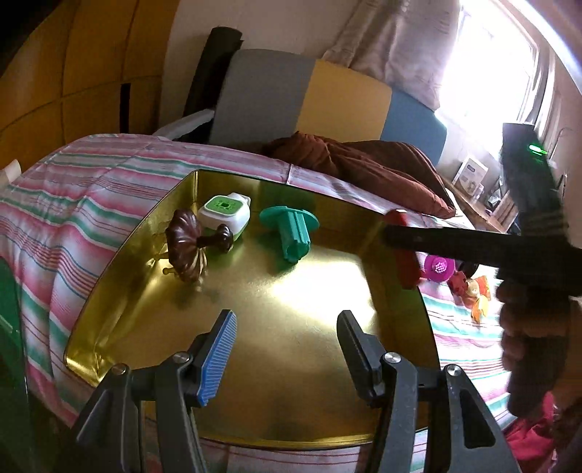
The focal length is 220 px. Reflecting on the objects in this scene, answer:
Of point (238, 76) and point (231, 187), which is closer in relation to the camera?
point (231, 187)

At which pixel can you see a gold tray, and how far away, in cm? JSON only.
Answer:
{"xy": [291, 368], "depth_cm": 17.2}

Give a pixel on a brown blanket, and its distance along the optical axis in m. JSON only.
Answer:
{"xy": [364, 167], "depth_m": 0.472}

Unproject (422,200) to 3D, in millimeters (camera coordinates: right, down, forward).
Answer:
(337, -131, 471)

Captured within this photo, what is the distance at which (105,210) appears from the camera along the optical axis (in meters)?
0.244

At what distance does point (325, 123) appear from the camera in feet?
2.736

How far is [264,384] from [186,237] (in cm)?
13.3

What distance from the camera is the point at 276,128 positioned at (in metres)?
0.859

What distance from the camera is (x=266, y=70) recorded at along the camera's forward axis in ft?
2.386

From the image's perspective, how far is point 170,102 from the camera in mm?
993

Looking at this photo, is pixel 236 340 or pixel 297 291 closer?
pixel 236 340

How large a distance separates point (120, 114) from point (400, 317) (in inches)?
50.18

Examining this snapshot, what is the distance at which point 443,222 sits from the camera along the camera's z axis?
0.535 metres

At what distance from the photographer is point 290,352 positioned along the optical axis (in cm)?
18.3

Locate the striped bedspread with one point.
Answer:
[84,189]

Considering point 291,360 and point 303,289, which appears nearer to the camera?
point 291,360

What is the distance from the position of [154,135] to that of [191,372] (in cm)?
69.2

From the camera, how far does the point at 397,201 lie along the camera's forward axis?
1.591ft

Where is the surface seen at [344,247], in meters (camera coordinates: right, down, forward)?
(0.081, -0.009, 0.304)

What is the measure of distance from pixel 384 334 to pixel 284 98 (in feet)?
3.110
